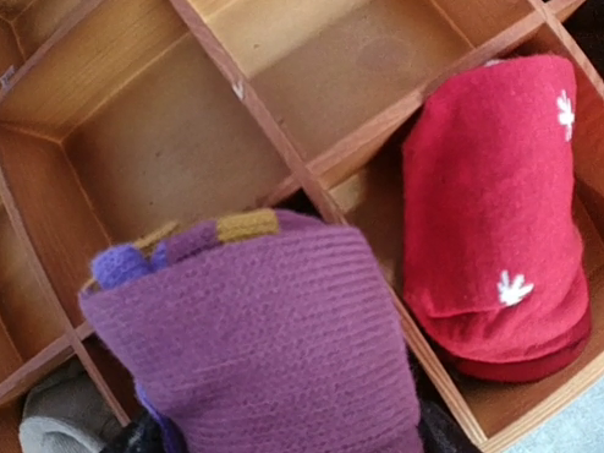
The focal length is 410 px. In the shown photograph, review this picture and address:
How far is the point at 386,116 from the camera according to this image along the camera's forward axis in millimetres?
95

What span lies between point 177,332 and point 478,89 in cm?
7.9

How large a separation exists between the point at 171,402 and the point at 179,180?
9.9 cm

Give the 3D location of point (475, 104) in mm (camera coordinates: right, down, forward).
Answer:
(39, -27, 84)

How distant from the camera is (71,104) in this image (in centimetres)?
14.1

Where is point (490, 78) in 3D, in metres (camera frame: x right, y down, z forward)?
(0.042, -0.032, 0.080)

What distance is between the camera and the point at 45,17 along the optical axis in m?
0.161

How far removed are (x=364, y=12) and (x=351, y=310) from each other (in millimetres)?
119

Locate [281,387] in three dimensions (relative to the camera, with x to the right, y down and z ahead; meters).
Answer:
(-0.003, 0.027, 0.066)

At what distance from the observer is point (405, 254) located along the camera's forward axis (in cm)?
11.8

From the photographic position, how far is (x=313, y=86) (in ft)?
0.471

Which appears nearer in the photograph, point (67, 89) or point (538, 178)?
point (538, 178)

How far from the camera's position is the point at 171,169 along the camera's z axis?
15.0cm

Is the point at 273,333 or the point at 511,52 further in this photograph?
the point at 511,52

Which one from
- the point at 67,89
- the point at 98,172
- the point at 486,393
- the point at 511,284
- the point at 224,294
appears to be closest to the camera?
the point at 224,294

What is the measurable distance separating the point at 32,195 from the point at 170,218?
0.053m

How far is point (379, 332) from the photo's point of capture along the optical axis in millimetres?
74

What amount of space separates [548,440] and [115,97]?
0.230 metres

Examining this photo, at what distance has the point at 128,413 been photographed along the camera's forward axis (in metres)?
0.105

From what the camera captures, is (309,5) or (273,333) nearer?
(273,333)

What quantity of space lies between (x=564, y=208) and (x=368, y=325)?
2.21 inches

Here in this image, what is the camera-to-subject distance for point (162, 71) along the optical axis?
151mm

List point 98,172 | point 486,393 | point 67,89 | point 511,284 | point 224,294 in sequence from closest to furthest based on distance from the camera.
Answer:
point 224,294 < point 511,284 < point 486,393 < point 67,89 < point 98,172
